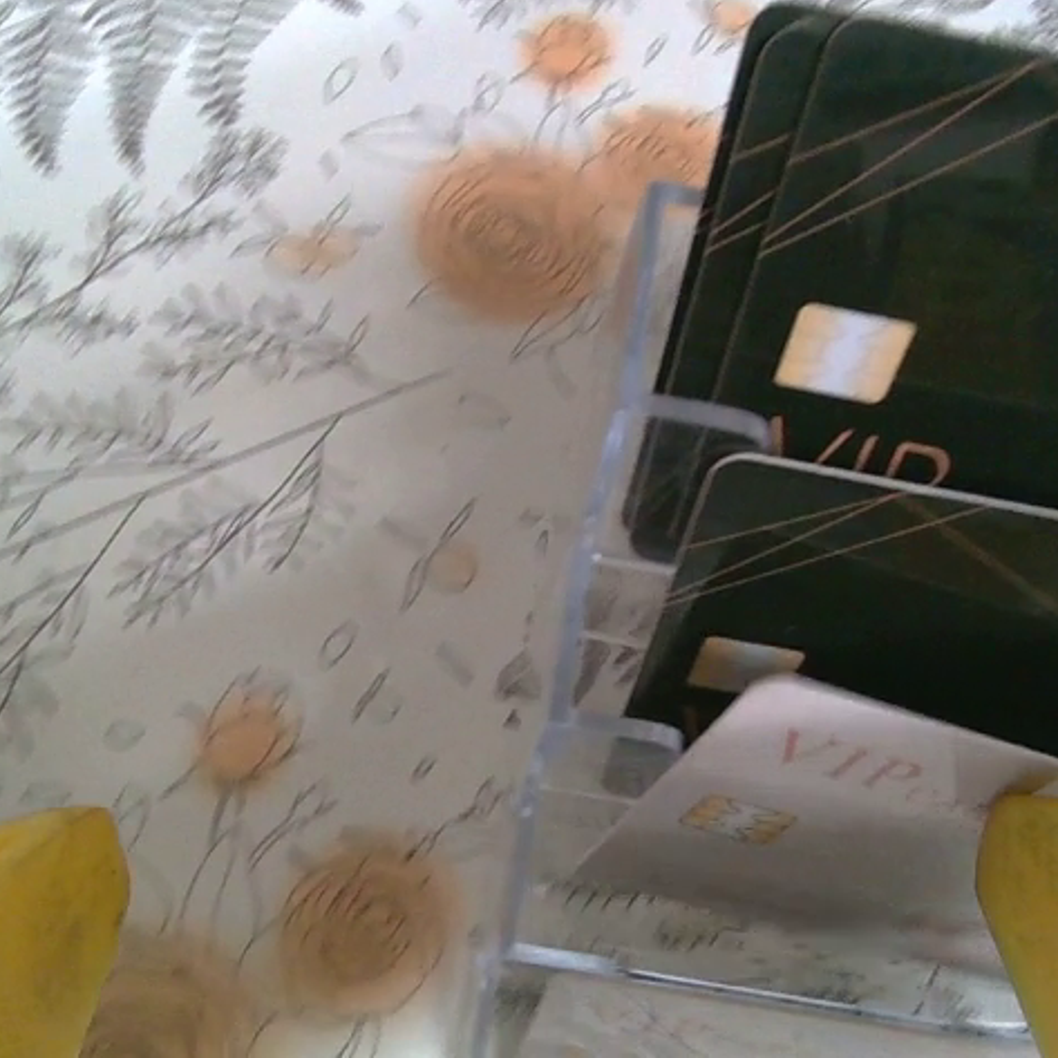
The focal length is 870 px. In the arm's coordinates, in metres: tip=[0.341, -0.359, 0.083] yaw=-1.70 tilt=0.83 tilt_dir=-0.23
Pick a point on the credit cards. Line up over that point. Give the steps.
Credit cards: pixel (1023, 276)
Spot straight below the gripper: (512, 849)
Offset right in the picture ≈ 0.042 m
Offset up in the picture ≈ 0.051 m
Picture right, in the arm's axes = (cos(yaw), sin(yaw)) = (cos(-1.70), sin(-1.70)) = (-0.129, -0.992)
Picture up, in the arm's axes = (-sin(yaw), cos(yaw)) = (0.992, -0.129)
Move = offset right × picture right + offset up × picture up = 0.042 × (-0.129, -0.992) + 0.051 × (0.992, -0.129) = (0.045, -0.048) m
Goal = tip + move = (0.341, -0.359) + (0.045, -0.048) = (0.386, -0.407) m
Length of the move = √(0.045² + (-0.048)²) = 0.066 m
Already lined up (within 0.02 m)? 0.066 ≥ 0.02, so no
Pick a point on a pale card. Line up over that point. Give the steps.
Pale card: pixel (822, 815)
Spot straight below the gripper: (512, 849)
Offset right in the picture ≈ 0.031 m
Offset up in the picture ≈ 0.003 m
Picture right, in the arm's axes = (cos(yaw), sin(yaw)) = (cos(-1.70), sin(-1.70)) = (-0.129, -0.992)
Picture up, in the arm's axes = (-sin(yaw), cos(yaw)) = (0.992, -0.129)
Move = offset right × picture right + offset up × picture up = 0.031 × (-0.129, -0.992) + 0.003 × (0.992, -0.129) = (-0.001, -0.031) m
Goal = tip + move = (0.341, -0.359) + (-0.001, -0.031) = (0.340, -0.390) m
Length of the move = √((-0.001)² + (-0.031)²) = 0.031 m
Already lined up (within 0.02 m)? 0.031 ≥ 0.02, so no
